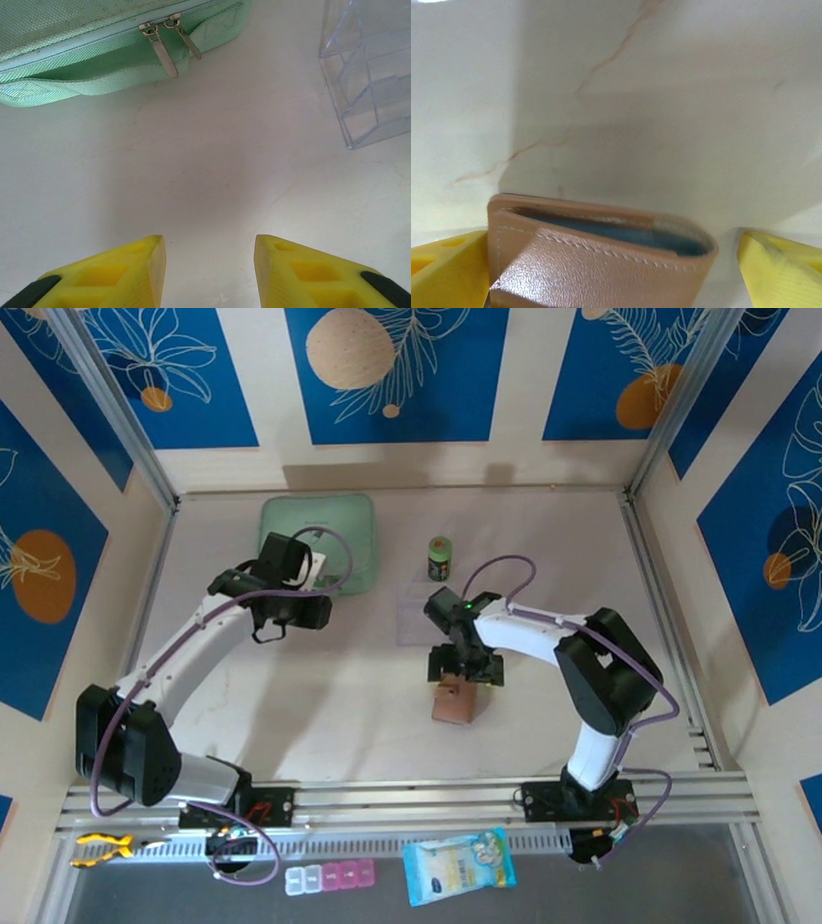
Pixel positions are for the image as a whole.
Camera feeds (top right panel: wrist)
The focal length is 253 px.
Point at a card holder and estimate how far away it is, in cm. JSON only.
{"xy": [603, 266], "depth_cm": 7.8}
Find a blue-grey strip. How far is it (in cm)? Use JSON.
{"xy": [623, 234], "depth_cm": 8.7}
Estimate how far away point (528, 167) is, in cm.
8.4
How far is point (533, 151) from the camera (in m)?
0.081
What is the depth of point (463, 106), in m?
0.075
